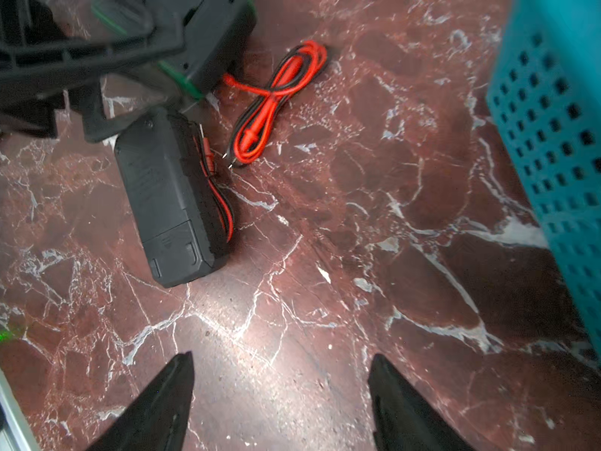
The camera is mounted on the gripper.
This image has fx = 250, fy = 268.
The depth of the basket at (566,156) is 121 millimeters.
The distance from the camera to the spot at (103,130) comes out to 176 millimeters.
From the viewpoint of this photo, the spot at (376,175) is 191 millimeters away.
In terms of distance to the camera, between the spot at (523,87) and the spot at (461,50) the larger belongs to the spot at (461,50).
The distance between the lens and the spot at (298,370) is 187 millimeters.
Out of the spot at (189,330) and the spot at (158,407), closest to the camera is the spot at (158,407).
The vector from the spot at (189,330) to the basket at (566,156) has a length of 249 millimeters.
